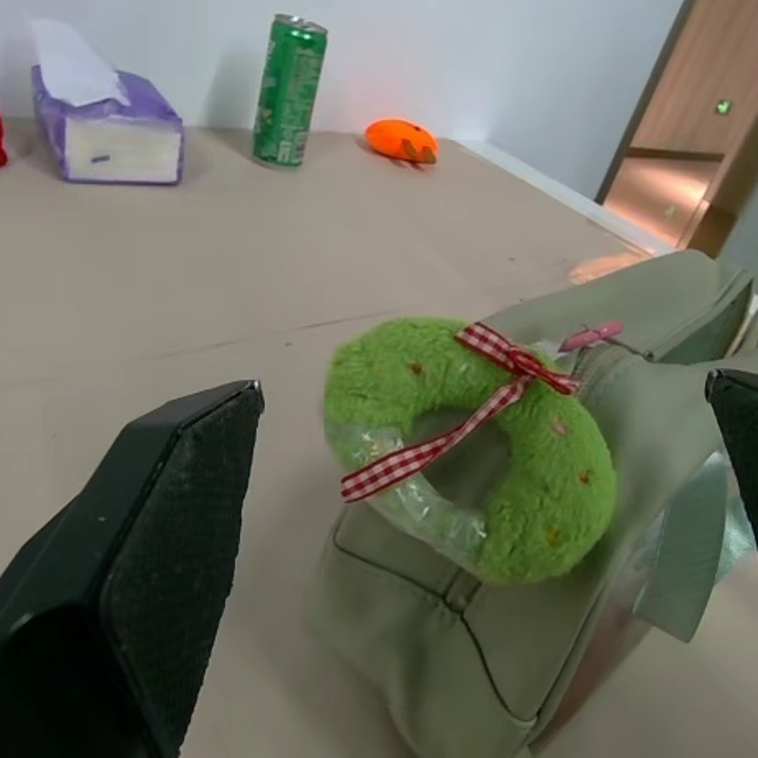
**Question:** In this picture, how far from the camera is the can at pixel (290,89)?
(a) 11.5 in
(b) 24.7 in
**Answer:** b

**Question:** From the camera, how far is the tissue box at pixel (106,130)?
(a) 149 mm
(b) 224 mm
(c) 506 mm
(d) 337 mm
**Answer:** c

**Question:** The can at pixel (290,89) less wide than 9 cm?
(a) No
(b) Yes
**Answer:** b

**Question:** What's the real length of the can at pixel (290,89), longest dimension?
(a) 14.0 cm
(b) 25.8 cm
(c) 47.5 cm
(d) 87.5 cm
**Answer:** a

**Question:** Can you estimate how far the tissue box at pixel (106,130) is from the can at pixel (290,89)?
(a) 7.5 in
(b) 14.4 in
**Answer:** a

